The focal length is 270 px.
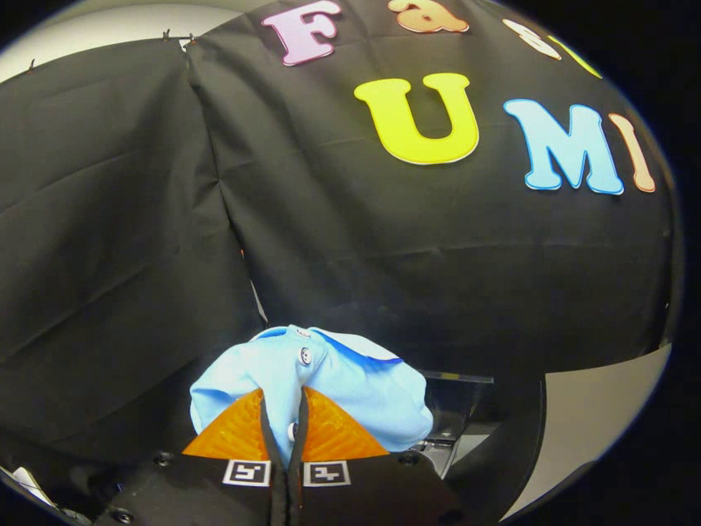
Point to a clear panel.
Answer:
[455,402]

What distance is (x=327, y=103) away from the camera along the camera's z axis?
677 millimetres

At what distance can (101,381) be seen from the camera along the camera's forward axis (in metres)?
0.422

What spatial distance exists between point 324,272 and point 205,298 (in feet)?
1.291

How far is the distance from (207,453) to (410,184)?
79.7cm

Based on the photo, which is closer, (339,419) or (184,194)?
(339,419)

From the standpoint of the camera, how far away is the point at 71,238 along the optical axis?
382mm

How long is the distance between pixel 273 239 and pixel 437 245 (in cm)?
51.3

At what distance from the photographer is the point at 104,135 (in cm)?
42.3

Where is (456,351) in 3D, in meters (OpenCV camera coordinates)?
(0.395, 0.345, 0.880)

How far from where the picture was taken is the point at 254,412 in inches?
3.84

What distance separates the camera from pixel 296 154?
0.749 metres

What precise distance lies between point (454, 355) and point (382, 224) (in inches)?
22.94

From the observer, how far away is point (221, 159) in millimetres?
755

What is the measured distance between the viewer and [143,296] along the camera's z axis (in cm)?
56.7

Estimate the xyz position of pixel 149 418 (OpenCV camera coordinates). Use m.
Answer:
(-0.595, 0.558, 0.533)

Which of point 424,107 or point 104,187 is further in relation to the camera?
point 424,107
